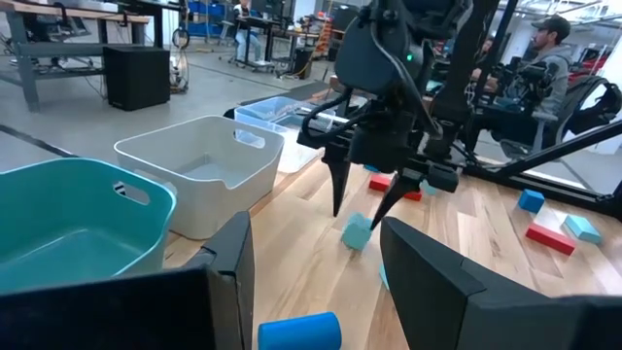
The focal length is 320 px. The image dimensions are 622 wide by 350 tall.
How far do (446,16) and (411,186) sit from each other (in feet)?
0.565

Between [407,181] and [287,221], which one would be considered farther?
[287,221]

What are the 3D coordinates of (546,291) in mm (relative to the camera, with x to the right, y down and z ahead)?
(282, 137, 376)

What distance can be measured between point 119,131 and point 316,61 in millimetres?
3140

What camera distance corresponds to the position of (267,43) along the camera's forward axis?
4530mm

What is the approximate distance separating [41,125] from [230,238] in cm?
316.6

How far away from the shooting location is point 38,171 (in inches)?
10.81

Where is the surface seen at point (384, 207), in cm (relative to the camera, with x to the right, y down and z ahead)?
(8.6, 3.6, 37.8)

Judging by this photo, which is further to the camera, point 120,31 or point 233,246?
point 120,31

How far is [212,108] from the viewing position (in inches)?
136.75

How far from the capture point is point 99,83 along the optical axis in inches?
135.04

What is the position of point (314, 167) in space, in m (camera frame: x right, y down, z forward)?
(0.003, -0.018, 0.579)

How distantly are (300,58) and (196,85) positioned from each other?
149.4cm

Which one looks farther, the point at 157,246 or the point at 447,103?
the point at 447,103

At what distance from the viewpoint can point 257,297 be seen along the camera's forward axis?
0.294 m

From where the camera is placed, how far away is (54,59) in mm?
3054

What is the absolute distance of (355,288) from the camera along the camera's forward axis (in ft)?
1.070

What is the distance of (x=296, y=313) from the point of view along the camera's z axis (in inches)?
11.22

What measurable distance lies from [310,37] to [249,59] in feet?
3.337

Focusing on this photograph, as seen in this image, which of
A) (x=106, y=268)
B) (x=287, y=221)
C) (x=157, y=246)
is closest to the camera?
(x=157, y=246)

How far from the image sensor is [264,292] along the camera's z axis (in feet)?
0.984

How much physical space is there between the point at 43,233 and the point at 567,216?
0.751m

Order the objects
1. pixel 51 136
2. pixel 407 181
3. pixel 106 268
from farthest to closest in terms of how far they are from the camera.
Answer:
pixel 51 136
pixel 407 181
pixel 106 268
